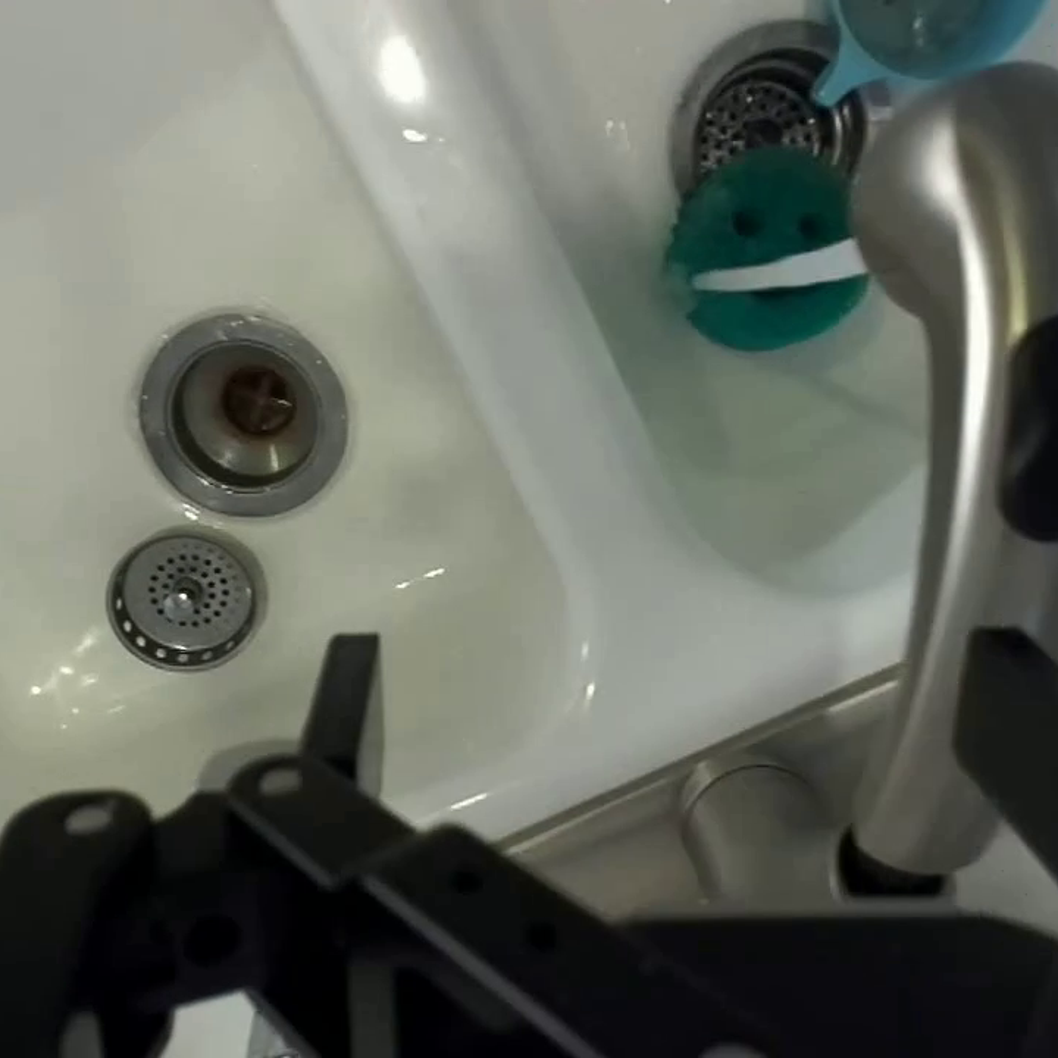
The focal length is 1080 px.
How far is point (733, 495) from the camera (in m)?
0.544
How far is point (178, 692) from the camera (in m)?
0.621
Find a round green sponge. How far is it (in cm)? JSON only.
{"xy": [766, 210], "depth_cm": 53.3}
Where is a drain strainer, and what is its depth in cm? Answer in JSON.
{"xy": [185, 597], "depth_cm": 60.4}
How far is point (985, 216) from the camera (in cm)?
21.0
